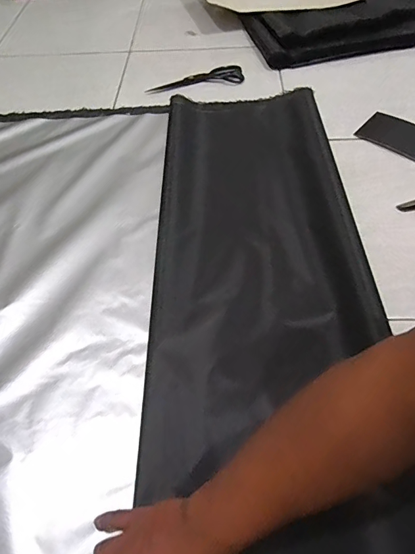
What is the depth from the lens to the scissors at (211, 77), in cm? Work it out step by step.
Opposite edges: (147, 90), (244, 79)
True size parallel to the image plane ≈ 24.2 cm
Apparent size = √((244 - 147)² + (90 - 79)²) = 98 px
Focal length ≈ 390 px
Distance from the camera = focal length · true size / apparent size = 390 · 24.2 / 98 = 96.3 cm
